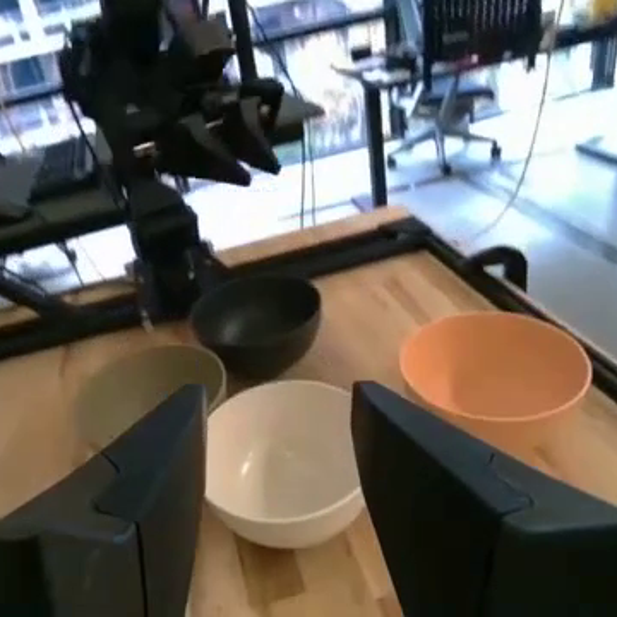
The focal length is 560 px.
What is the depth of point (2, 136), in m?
3.460
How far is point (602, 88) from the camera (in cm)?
393.6
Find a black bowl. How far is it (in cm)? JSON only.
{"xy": [254, 317], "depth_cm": 68.9}
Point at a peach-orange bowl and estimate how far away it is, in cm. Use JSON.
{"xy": [494, 367], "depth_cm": 52.9}
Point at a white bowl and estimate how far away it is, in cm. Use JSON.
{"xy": [285, 497], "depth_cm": 47.5}
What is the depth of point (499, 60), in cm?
233.6
